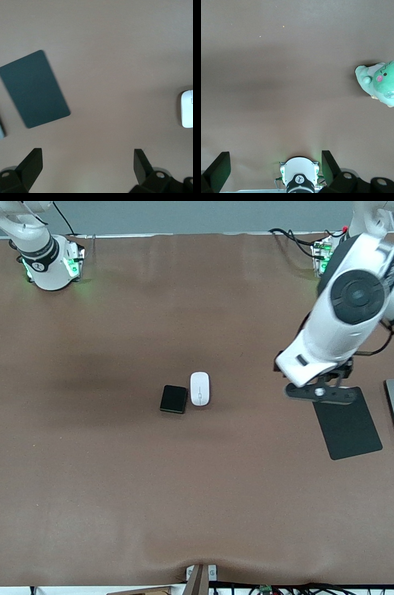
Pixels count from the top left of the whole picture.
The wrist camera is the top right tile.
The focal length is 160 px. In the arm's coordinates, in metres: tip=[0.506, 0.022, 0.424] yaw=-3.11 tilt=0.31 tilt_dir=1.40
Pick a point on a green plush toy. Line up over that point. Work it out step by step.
Green plush toy: pixel (388, 83)
Where the gripper would land: (289, 64)
Error right in the picture ≈ 0.260 m
Error up in the picture ≈ -0.010 m
Picture right, in the arm's axes = (cos(yaw), sin(yaw)) = (cos(-3.11), sin(-3.11)) = (-1.000, -0.032)
Picture up, in the arm's axes = (-sin(yaw), cos(yaw)) = (0.032, -1.000)
Move = error right × picture right + error up × picture up = 0.260 × (-1.000, -0.032) + (-0.010) × (0.032, -1.000) = (-0.260, 0.002) m
Goal = tip + move = (0.506, 0.022) + (-0.260, 0.002) = (0.246, 0.024) m
Length of the move = √((-0.260)² + 0.002²) = 0.260 m
Already lined up (within 0.02 m)? 0.260 ≥ 0.02, so no
